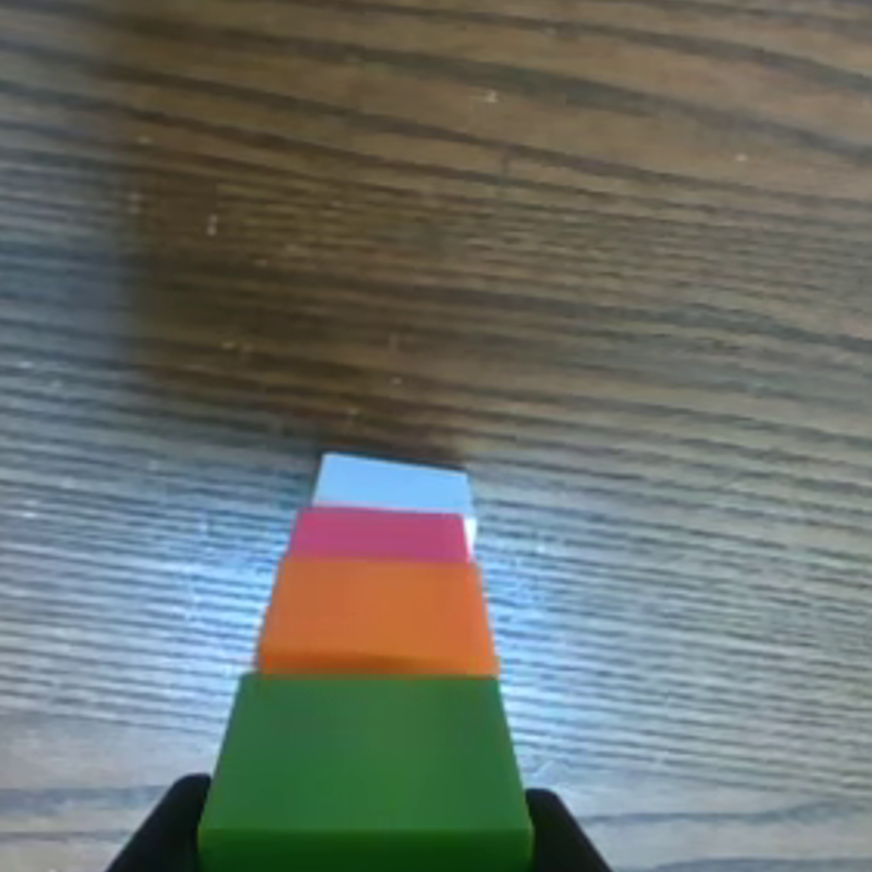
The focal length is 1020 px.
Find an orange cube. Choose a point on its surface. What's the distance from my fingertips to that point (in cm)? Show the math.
Where the fingertips would meet: pixel (368, 841), depth ≈ 9.9 cm
Orange cube: pixel (366, 616), depth ≈ 11.3 cm
Ahead = object depth − fingertip depth = 11.3 − 9.9 = 1.4 cm
Right of the fingertips ≈ 0.0 cm
Down from the fingertips ≈ -2.1 cm
Total distance = √(ahead² + right² + down²) = √(1.4² + 0.0² + (-2.1)²) = 2.5 cm
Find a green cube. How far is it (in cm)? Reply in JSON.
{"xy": [366, 839], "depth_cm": 7.8}
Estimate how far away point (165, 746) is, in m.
0.201
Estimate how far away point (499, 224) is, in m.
0.167
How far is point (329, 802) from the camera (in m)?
0.081
